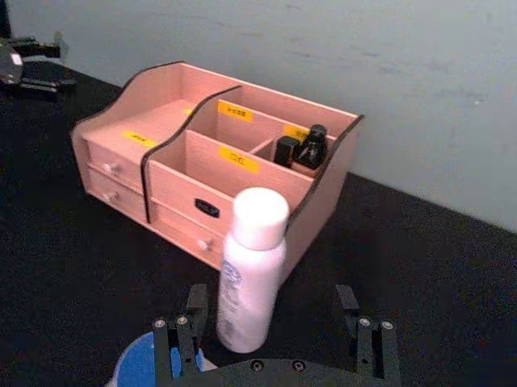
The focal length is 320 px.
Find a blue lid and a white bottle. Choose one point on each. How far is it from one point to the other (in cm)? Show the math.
Blue lid: at (142, 368), depth ≈ 20.3 cm
White bottle: at (251, 273), depth ≈ 20.5 cm
Difference across the image ≈ 9.3 cm
Depth difference = 20.5 − 20.3 = 0.2 cm
Straight-line distance = √(difference across the image² + depth difference²) = √(9.3² + 0.2²) = 9.3 cm
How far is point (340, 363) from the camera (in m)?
0.270
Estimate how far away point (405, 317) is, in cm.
31.4
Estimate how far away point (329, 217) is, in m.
0.428
